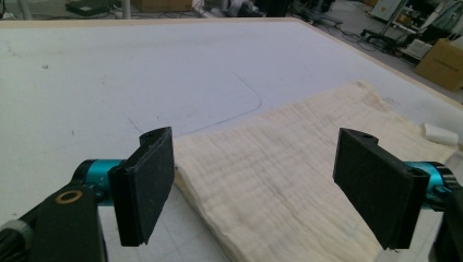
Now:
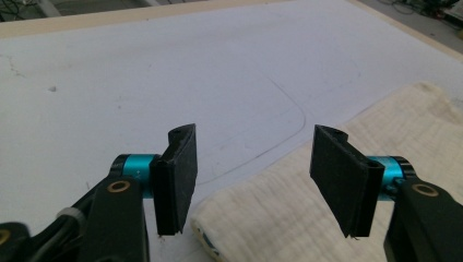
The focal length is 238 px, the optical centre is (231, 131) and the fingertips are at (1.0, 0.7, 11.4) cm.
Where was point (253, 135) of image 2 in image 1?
[216, 109]
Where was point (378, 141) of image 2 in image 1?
[317, 116]
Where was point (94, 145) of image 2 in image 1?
[80, 107]
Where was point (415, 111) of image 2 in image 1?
[350, 100]
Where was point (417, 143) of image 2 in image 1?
[350, 121]
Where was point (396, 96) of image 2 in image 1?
[336, 88]
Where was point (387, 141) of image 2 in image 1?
[325, 117]
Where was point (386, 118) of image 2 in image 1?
[325, 101]
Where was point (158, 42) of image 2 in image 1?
[141, 42]
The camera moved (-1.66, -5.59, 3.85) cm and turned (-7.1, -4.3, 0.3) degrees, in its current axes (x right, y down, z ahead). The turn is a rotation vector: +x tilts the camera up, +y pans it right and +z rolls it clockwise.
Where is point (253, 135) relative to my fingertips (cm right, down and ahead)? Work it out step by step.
Same point in image 1: (216, 109)
Lens distortion: small
Corrected for the turn = (216, 109) rotated by (7.1, 4.3, -0.3) degrees = (234, 79)
Parallax in y = 79 - 135 = -56 px
Pixels from centre = 79 - 131 = -52 px
Depth = (focal length × move down - pixels from centre × move ahead) / parallax = (238 × (-5.59) - (-52) × 3.85) / (-56) = (-1330.42 - (-200.2)) / (-56) = -1130.22 / (-56) = 20.2 cm
Right of the camera = (x - centre x) × depth / focal length = (253 - 231) × 20.2 / 238 = 1.9 cm
Down from the camera = (y - centre y) × depth / focal length = (135 - 131) × 20.2 / 238 = 0.3 cm
From the fingertips = (right, down, depth) - fingertips = (1.9, 0.3, 20.2) - (1.0, 0.7, 11.4) = (0.9, -0.4, 8.8) cm
If I closed now, would that point be between the fingertips? no
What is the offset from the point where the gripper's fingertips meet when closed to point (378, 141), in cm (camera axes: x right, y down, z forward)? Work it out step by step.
Same point in image 1: (317, 116)
Lens distortion: small
Corrected for the turn = (317, 116) rotated by (7.1, 4.3, -0.3) degrees = (339, 85)
Parallax in y = 85 - 141 = -56 px
Pixels from centre = 85 - 131 = -46 px
Depth = (focal length × move down - pixels from centre × move ahead) / parallax = (238 × (-5.59) - (-46) × 3.85) / (-56) = (-1330.42 - (-177.1)) / (-56) = -1153.32 / (-56) = 20.6 cm
Right of the camera = (x - centre x) × depth / focal length = (378 - 231) × 20.6 / 238 = 12.7 cm
Down from the camera = (y - centre y) × depth / focal length = (141 - 131) × 20.6 / 238 = 0.9 cm
From the fingertips = (right, down, depth) - fingertips = (12.7, 0.9, 20.6) - (1.0, 0.7, 11.4) = (11.7, 0.2, 9.2) cm
If I closed now, would that point be between the fingertips? no
